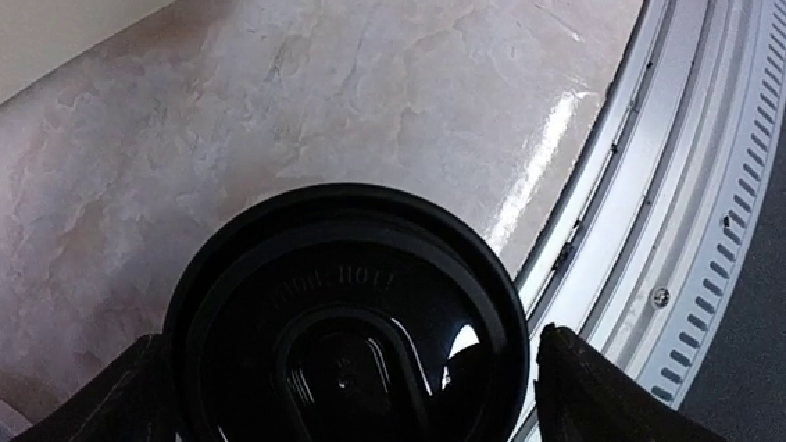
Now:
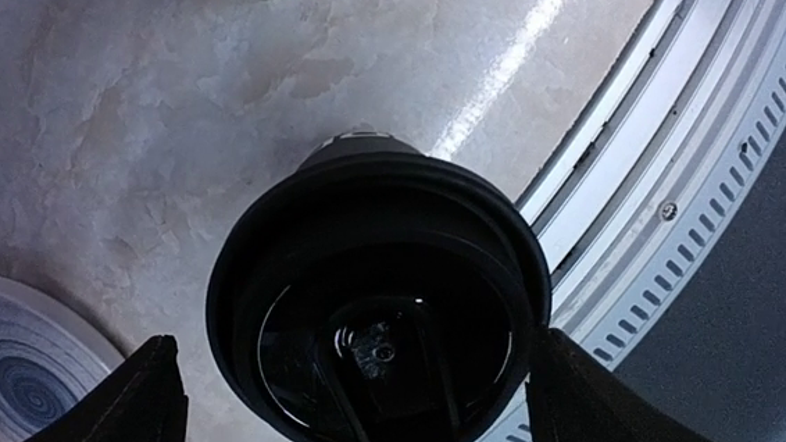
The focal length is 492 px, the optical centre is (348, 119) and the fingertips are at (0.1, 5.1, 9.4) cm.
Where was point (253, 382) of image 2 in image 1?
[203, 409]
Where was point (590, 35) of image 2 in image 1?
[550, 137]
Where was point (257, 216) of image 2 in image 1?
[221, 241]
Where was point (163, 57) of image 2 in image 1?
[145, 174]
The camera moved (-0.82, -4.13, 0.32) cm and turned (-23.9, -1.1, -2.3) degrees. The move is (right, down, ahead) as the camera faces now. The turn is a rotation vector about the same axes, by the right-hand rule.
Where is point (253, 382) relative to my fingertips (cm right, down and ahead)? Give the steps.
In image 1: (203, 409)
Lens distortion: significant, but it mostly cancels in the depth
Without the rotation = (203, 409) rotated by (23.9, 1.1, 2.3) degrees = (225, 171)
Disparity in y = 171 − 382 = -211 px
Pixels from centre = 171 − 119 = 52 px
Depth = (focal length × move down − pixels from centre × move ahead) / disparity = (492 × (-4.13) − 52 × 0.32) / (-211) = (-2031.96 − 16.64) / (-211) = -2048.6 / (-211) = 9.7 cm
Right of the camera ≈ -2.1 cm
Down from the camera ≈ 5.9 cm
Offset = (right, down, depth) − fingertips = (-2.1, 5.9, 9.7) − (0.1, 5.1, 9.4) = (-2.2, 0.8, 0.3) cm
Would closing now pinch that exact spot? maybe
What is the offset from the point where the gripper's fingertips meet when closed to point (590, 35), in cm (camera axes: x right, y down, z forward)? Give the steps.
In image 1: (550, 137)
Lens distortion: too large to triangulate
Depth ≈ 21.1 cm
Right of the camera ≈ 11.5 cm
Down from the camera ≈ -4.0 cm
Offset = (right, down, depth) − fingertips = (11.5, -4.0, 21.1) − (0.1, 5.1, 9.4) = (11.4, -9.1, 11.7) cm
Would closing now pinch that exact spot? no
